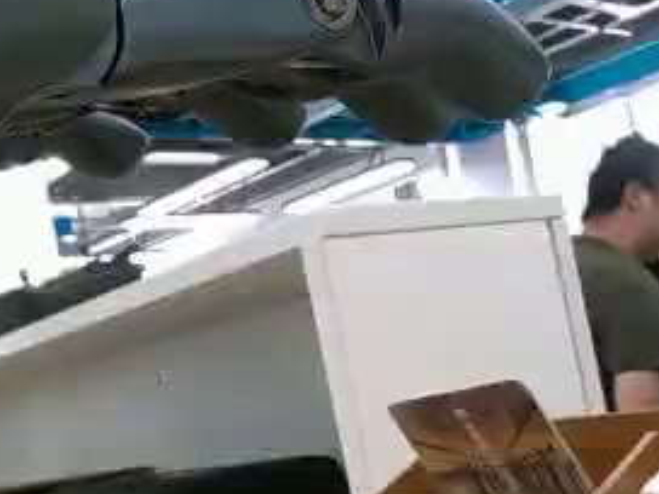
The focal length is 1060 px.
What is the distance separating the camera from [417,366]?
54.3 centimetres

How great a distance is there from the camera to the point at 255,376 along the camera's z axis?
31.37 inches

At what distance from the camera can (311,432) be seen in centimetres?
75.2

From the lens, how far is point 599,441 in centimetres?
27.7

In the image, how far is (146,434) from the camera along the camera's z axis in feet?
3.041

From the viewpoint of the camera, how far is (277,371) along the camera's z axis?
2.544ft

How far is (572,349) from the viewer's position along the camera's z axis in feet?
2.033

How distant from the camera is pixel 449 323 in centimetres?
56.3

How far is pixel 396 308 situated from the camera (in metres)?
0.542
